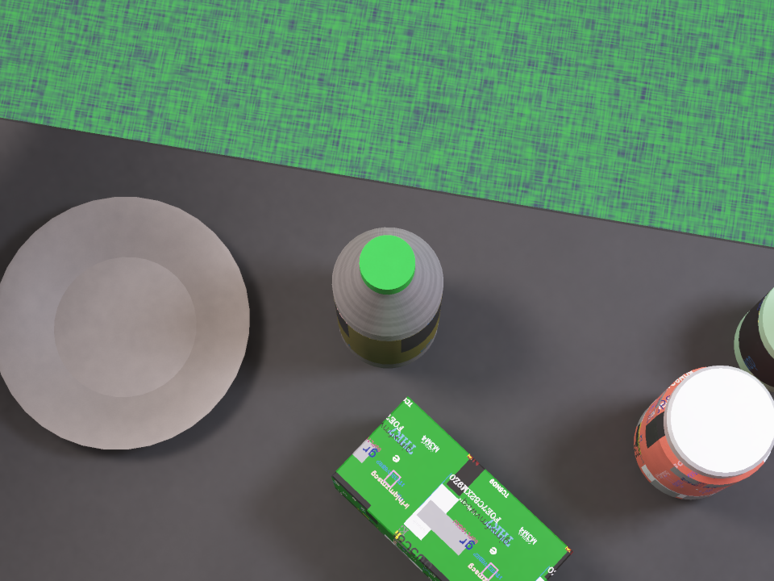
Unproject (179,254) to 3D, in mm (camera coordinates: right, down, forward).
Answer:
(-130, -22, 1040)

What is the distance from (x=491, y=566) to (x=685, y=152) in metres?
1.003

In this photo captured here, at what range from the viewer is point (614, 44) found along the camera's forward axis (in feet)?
6.156

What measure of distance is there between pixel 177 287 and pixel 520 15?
37.05 inches

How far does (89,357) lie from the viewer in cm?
103.2

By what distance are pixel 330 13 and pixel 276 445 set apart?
3.130 feet

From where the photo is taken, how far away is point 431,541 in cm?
93.8

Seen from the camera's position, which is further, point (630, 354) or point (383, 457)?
point (630, 354)

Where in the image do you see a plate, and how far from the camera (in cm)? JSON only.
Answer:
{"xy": [122, 323], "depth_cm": 103.7}

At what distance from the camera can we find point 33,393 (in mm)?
1015

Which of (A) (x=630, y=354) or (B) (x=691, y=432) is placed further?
(A) (x=630, y=354)

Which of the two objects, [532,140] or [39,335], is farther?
[532,140]

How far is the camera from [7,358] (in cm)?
101.7

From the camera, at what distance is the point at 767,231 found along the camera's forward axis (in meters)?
1.829

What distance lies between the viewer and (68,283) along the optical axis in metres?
1.042

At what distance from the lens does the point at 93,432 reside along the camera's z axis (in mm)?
1009

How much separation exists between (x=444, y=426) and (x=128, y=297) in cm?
21.3

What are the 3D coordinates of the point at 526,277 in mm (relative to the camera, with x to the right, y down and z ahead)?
(88, -8, 1046)

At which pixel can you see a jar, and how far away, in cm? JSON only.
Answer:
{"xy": [705, 432], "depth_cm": 90.7}
